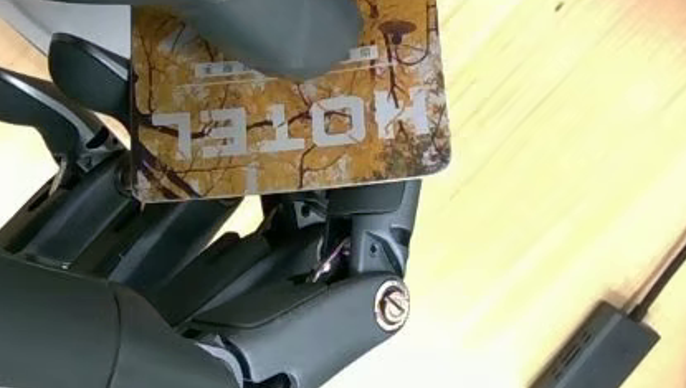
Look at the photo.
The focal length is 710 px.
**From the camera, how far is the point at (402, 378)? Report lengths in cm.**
37.0 cm

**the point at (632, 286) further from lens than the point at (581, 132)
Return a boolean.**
true

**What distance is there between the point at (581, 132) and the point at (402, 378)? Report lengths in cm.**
15.2 cm

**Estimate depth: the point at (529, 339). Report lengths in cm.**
39.2 cm

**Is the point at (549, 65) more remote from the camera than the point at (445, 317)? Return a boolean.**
false

